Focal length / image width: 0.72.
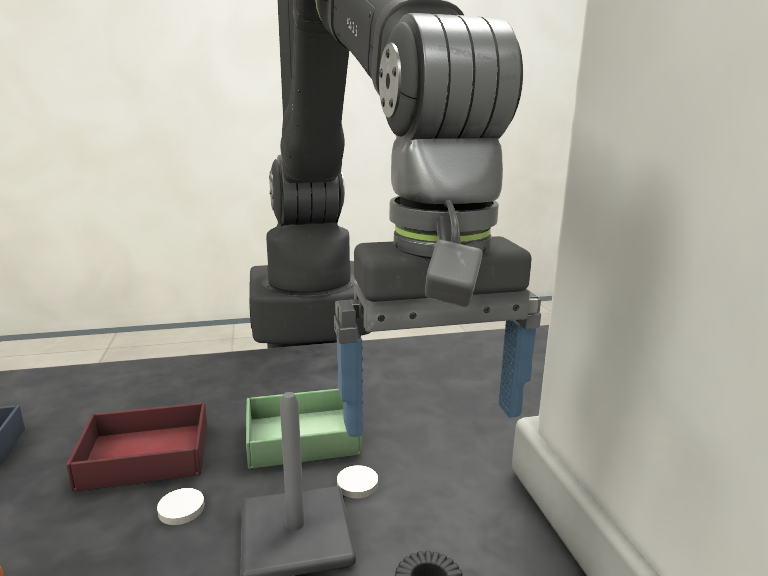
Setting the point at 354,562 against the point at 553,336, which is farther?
the point at 553,336

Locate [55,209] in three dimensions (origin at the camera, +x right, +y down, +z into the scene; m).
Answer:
(-1.611, -0.385, 2.724)

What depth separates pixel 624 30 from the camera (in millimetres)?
400

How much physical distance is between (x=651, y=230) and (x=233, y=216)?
8.990ft

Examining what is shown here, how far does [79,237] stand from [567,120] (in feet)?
8.840

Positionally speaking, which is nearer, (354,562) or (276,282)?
(354,562)

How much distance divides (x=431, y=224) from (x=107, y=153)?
2.803m

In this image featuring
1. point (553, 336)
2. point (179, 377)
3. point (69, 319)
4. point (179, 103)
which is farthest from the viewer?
point (69, 319)

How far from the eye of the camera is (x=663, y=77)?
1.200 feet

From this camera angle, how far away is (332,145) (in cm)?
82.8

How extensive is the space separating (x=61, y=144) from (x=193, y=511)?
2.649 meters

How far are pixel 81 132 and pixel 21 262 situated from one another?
28.52 inches

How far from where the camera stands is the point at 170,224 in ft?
9.404

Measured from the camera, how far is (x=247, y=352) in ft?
2.966

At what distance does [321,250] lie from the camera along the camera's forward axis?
960mm

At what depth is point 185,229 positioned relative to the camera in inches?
113.80

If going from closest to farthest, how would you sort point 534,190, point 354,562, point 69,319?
point 354,562, point 69,319, point 534,190

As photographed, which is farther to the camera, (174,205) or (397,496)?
(174,205)

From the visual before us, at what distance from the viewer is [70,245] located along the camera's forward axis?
2792mm

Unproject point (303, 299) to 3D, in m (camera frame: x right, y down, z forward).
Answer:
(-0.138, 0.020, 0.955)

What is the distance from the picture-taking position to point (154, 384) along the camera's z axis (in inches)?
31.54

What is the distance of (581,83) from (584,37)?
0.035 metres

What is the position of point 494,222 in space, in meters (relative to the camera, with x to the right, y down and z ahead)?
(0.069, -0.041, 0.345)
